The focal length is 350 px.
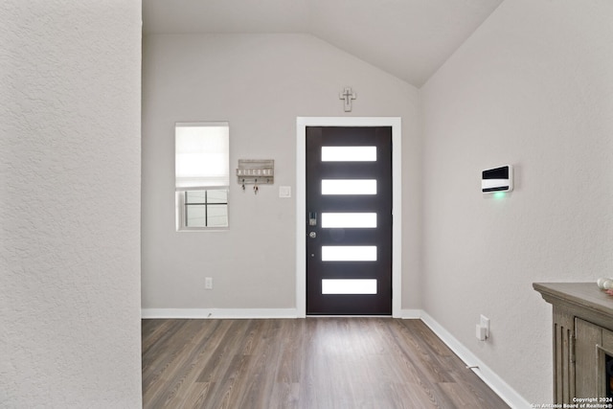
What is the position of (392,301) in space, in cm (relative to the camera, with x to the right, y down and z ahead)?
(95, 108, 389)

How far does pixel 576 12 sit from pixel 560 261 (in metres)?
1.18

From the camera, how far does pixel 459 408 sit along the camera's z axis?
6.88 feet

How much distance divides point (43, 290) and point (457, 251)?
2.88 meters

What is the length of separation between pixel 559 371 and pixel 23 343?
1.56 meters

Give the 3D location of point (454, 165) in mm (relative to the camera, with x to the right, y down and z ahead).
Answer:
(1275, -338, 3012)

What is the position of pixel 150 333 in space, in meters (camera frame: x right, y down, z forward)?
(-1.51, 1.25, 3.39)

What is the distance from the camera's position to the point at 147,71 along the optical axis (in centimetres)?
389

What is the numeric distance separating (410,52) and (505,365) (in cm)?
272

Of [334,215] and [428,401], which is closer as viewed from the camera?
[428,401]

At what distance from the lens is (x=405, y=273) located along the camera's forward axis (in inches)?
153

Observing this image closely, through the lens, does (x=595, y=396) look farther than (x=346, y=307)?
No

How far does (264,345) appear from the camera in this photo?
3.08 m

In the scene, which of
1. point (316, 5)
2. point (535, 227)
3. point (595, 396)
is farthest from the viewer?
point (316, 5)

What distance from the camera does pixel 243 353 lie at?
2.89m

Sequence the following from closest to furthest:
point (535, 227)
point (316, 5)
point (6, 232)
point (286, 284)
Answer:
point (6, 232), point (535, 227), point (316, 5), point (286, 284)

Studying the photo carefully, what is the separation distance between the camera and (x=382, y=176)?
392 cm

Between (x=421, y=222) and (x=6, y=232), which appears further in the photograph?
(x=421, y=222)

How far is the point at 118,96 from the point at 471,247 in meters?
2.56

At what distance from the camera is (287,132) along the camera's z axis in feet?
12.7

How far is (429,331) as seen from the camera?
3424mm

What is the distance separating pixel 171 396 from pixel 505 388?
2.12 m

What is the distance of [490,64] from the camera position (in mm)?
2412
